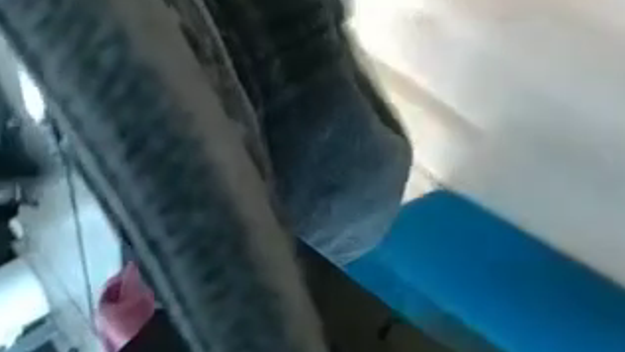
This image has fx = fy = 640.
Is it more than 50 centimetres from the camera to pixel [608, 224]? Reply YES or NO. NO.
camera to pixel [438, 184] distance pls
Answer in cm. 33.9 centimetres.
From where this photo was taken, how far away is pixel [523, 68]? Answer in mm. 272 millimetres.
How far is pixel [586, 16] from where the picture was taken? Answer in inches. 9.6 inches.
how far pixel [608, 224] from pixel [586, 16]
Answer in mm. 86 millimetres.
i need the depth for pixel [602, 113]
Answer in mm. 257 millimetres.
